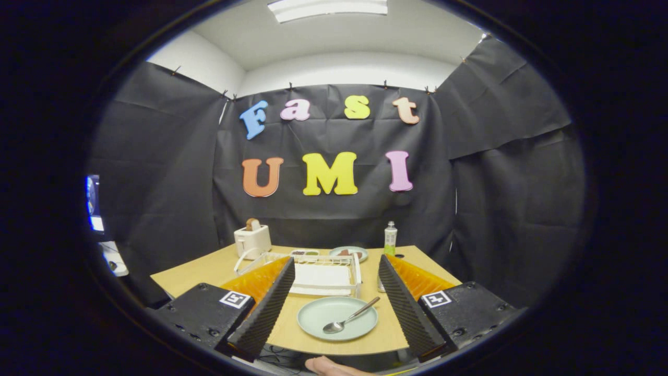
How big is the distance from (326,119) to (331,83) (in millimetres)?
448

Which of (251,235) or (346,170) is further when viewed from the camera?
(346,170)

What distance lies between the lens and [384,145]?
1064 mm

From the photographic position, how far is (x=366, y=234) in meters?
1.04

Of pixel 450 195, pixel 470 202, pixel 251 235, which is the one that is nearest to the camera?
pixel 251 235

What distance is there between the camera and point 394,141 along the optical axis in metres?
1.06

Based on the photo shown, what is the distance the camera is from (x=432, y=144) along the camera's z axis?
3.436 ft

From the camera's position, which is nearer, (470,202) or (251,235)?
(251,235)

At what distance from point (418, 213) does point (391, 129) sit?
0.69m

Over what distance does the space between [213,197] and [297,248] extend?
0.75 metres

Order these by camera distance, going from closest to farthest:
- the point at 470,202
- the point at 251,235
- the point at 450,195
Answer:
the point at 251,235 < the point at 470,202 < the point at 450,195

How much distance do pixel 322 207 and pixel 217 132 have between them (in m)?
1.07

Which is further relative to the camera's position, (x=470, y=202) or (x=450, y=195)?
(x=450, y=195)

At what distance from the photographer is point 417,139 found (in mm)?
1040

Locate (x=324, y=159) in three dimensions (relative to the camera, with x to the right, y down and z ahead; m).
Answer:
(-0.093, -0.245, 1.070)

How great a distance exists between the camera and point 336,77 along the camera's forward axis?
1.11m

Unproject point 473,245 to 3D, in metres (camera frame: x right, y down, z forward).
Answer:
(0.832, 0.374, 0.733)

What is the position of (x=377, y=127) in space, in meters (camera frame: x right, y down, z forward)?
(0.268, -0.524, 1.074)

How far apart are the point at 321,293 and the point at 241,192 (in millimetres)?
950

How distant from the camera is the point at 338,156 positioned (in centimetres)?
107.1

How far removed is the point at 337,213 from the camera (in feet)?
3.45

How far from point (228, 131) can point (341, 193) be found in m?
1.03

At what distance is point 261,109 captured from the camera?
41.40 inches
